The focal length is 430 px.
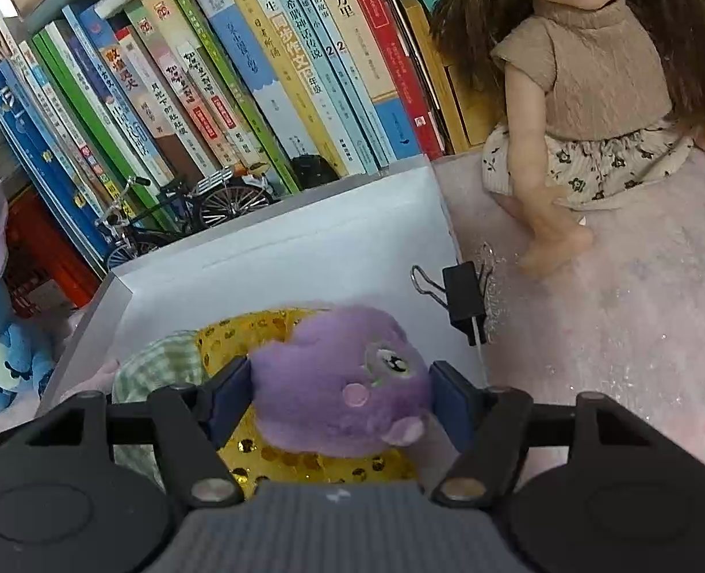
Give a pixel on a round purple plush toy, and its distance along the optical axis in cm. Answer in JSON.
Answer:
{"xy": [345, 386], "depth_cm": 12.5}

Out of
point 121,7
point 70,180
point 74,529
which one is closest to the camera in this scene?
point 74,529

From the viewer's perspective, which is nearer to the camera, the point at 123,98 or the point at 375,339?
the point at 375,339

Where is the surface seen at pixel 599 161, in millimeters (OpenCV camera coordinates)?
(151, -73, 222)

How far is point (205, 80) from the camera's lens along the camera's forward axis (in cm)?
30.3

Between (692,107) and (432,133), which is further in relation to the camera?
(432,133)

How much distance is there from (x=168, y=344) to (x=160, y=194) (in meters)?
0.20

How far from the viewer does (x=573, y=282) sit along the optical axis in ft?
0.66

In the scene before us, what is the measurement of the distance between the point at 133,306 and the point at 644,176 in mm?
413

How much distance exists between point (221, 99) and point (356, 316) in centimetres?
25.7

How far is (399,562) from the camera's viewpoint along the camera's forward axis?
0.143 feet

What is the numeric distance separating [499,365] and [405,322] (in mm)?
56

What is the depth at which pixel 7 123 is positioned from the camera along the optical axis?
272mm

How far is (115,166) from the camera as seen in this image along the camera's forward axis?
0.34 m

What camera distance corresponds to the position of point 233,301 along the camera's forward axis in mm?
295

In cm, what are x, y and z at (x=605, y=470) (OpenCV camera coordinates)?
(4.1, 3.0, 5.6)

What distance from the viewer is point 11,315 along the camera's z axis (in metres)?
0.31

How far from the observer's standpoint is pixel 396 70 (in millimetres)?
283
